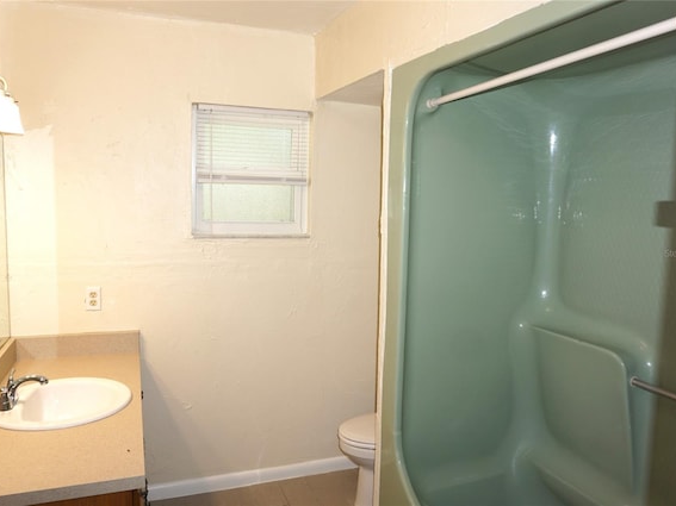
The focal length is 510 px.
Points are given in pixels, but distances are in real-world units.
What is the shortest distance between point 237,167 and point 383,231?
965 mm

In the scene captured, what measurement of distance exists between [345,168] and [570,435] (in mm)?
1569

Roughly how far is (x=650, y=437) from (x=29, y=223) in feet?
8.37

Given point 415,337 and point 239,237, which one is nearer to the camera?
point 415,337

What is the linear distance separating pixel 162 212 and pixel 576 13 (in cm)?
185

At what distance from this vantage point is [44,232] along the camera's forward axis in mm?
2178

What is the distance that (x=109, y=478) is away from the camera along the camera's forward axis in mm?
1276

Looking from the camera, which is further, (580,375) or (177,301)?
(177,301)

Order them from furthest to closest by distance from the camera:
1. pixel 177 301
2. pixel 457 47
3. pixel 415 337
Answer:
1. pixel 177 301
2. pixel 415 337
3. pixel 457 47

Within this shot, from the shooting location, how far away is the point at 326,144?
2.57 m

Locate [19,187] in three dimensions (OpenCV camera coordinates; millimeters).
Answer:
(-1353, -279, 2121)

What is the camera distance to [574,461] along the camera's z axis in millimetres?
2023

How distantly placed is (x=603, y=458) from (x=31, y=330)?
239 centimetres

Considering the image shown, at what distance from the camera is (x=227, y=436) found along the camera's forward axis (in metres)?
2.57

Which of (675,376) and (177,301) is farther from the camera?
(177,301)

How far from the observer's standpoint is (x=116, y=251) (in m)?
2.29

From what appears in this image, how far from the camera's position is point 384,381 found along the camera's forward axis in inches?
73.7

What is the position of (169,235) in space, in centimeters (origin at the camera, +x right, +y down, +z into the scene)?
(-79, -8, 237)

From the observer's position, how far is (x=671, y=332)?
5.66ft

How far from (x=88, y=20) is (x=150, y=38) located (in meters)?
0.26

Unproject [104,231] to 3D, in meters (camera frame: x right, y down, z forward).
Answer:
(-1.06, -0.10, 2.27)

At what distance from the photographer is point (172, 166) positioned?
7.67ft

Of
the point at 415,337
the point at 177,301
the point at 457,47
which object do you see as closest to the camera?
the point at 457,47
